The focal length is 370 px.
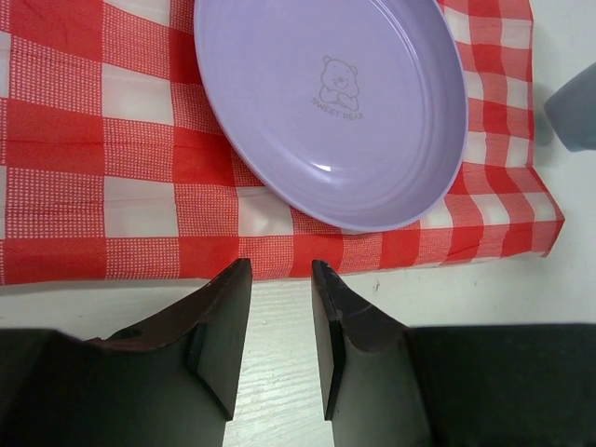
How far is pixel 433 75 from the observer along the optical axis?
0.27 metres

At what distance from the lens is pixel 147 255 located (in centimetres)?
15.9

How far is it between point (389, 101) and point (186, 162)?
0.15 metres

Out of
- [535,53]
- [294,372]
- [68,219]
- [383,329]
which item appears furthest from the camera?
[535,53]

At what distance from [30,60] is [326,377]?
0.16 m

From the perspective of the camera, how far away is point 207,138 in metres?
0.19

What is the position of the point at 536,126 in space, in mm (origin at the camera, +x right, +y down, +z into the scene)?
(243, -105, 370)

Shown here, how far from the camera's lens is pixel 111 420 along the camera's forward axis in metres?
0.05

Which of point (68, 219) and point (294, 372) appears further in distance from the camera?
point (294, 372)

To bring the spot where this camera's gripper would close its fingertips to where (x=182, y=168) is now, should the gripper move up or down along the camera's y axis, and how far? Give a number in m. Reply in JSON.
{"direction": "up", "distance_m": 0.046}

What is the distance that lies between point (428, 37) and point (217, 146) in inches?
7.28

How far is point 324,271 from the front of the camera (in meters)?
0.13

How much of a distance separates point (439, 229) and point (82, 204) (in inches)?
8.47

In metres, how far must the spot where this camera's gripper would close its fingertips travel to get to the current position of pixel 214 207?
0.06

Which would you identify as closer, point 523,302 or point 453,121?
point 453,121

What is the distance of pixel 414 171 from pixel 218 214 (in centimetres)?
14.6

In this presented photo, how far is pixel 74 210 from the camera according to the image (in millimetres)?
144

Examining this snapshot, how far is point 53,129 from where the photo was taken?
145 millimetres

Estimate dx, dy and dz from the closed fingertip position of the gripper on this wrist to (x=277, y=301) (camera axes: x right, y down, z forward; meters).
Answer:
(-0.008, 0.027, 0.067)

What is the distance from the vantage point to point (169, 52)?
7.22 inches

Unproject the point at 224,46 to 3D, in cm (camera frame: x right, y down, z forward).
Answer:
(-4.0, -9.8, 19.4)

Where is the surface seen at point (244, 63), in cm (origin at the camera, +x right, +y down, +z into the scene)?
(-3.1, -9.2, 20.3)

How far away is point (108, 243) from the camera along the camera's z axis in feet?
0.49

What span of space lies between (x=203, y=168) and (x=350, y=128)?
0.344 feet

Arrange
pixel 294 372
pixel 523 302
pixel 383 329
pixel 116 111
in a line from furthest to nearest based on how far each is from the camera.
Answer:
pixel 523 302
pixel 294 372
pixel 116 111
pixel 383 329

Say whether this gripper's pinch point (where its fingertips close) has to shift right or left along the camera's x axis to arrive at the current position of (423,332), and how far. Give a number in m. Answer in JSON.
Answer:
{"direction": "right", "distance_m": 0.019}

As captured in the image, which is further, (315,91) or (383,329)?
(315,91)
